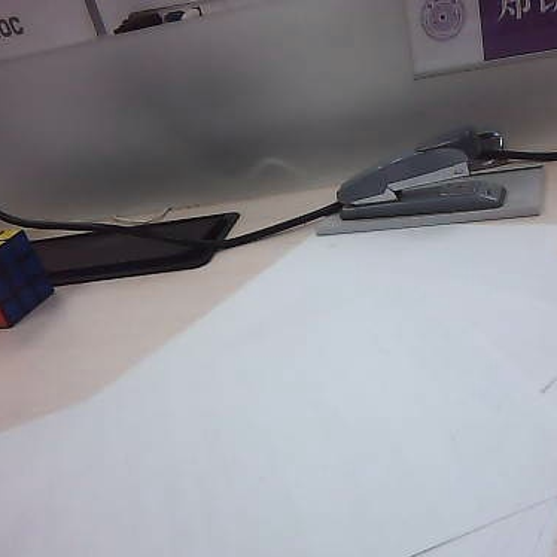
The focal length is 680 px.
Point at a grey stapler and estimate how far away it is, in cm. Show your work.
Position in the image: (435, 179)
Edge pixels: (418, 146), (423, 213)
Apparent span = √((423 − 418)² + (213 − 146)²) = 67 px
Real span ≈ 5.1 cm
Distance from the camera = focal length × real span / apparent span = 680 × 5.1 / 67 = 51.8 cm
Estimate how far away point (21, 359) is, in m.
0.481
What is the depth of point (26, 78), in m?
0.634
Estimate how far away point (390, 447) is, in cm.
32.4
